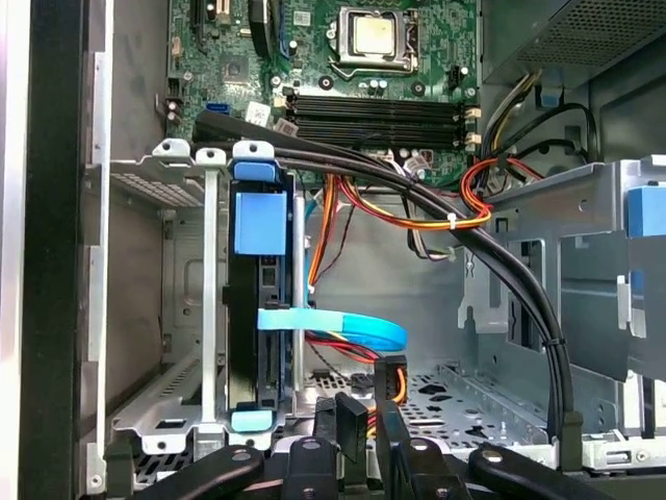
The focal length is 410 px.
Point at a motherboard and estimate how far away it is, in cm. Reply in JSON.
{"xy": [373, 77], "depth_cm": 32.9}
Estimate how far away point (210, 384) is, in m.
0.175
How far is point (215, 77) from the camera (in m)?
0.315
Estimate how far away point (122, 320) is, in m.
0.233
